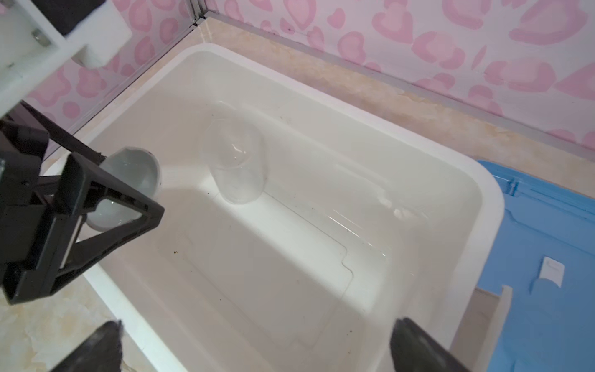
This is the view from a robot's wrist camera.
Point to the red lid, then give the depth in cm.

I can't answer that: there isn't a red lid in the photo.

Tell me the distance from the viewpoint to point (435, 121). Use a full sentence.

In camera coordinates, point (435, 121) has a depth of 46.5cm.

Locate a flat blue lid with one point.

(572, 271)

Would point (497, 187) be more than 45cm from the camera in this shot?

No.

